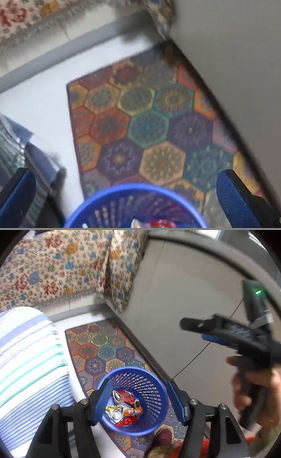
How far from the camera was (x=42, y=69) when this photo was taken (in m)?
0.998

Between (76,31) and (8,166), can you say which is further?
(76,31)

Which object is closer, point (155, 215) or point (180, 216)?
point (180, 216)

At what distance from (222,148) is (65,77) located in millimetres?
679

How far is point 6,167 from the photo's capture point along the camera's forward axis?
0.375 meters

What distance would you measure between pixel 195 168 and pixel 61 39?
28.41 inches

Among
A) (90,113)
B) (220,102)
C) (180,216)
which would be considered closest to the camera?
(180,216)

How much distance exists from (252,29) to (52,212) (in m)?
0.661

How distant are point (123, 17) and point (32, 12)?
1.241ft

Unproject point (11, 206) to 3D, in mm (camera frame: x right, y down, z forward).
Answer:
(-50, 37, 78)

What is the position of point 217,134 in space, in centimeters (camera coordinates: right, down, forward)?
(22.6, 5.9, 66.4)

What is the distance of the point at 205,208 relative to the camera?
554 mm

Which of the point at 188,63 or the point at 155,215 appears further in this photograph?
the point at 188,63

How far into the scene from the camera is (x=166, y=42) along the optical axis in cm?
93.7

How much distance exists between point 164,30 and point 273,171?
479 mm

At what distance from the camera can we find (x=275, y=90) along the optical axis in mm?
326

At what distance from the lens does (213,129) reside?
67.3 cm

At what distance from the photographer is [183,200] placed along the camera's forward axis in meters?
0.342

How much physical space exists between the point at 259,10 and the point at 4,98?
1076 mm

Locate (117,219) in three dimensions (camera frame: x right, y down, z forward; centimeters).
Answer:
(-4.5, 22.2, 46.0)

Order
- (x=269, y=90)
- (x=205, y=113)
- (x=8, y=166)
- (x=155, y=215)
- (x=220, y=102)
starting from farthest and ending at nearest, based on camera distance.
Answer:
(x=205, y=113)
(x=220, y=102)
(x=155, y=215)
(x=8, y=166)
(x=269, y=90)

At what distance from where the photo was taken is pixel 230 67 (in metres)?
0.449

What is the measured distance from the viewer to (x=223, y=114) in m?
0.697
